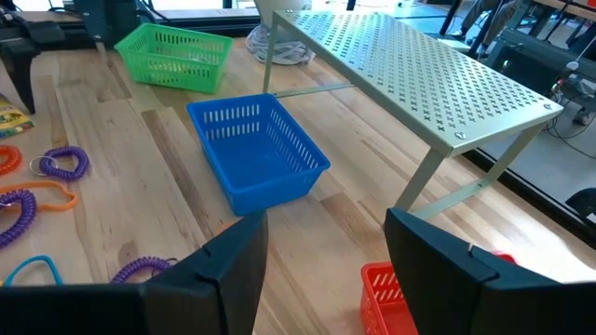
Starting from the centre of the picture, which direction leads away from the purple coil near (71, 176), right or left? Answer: right
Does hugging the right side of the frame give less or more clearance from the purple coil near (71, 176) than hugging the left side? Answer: more
